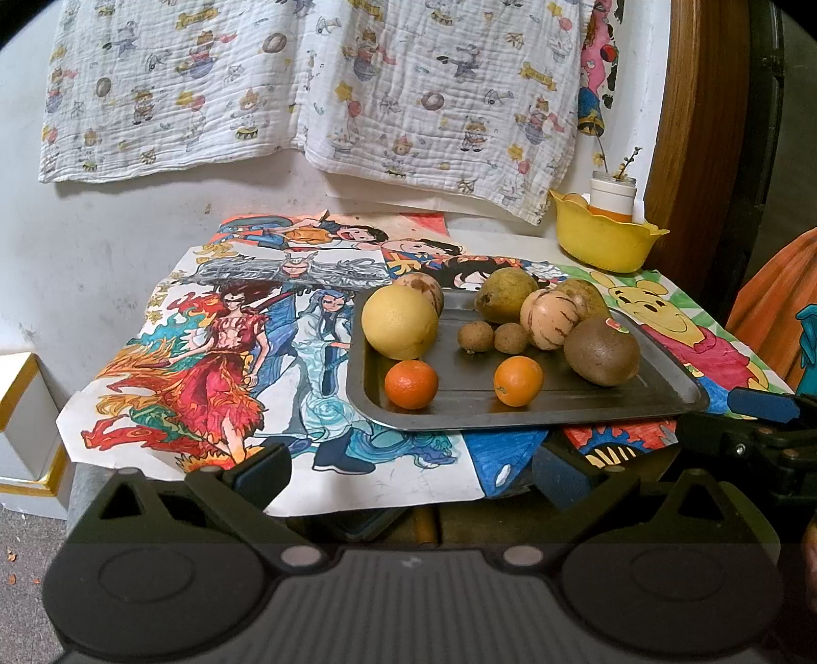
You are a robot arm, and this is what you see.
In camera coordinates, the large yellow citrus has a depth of 0.263 m.
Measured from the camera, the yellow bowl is 0.524 m away.
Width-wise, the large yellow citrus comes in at 0.057 m.
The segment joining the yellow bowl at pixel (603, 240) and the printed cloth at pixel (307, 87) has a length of 0.509 m.
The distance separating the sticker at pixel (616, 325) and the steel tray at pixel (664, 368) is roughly 0.098 m.
